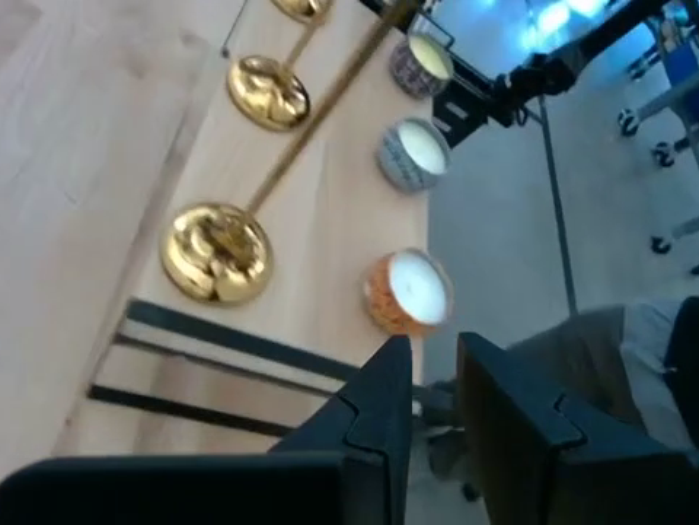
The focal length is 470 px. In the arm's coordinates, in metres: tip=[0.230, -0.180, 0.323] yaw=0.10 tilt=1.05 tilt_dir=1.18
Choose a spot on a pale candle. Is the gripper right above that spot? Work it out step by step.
Pale candle: pixel (417, 285)
Spot straight below the gripper: (109, 473)
Error right in the image: about 0.129 m
Error up in the image: about 0.117 m
Image right, in the arm's axes = (cos(yaw), sin(yaw)) = (cos(0.10), sin(0.10)) = (0.995, 0.100)
Image up, in the arm's axes = (-sin(yaw), cos(yaw)) = (-0.100, 0.995)
Move = error right * image right + error up * image up = 0.129 * (0.995, 0.100) + 0.117 * (-0.100, 0.995) = (0.117, 0.129) m
Goal = tip + move = (0.230, -0.180) + (0.117, 0.129) = (0.347, -0.051) m
Length of the move = sqrt(0.117^2 + 0.129^2) = 0.174 m
Lined up (within 0.02 m)? 0.174 >= 0.02, so no
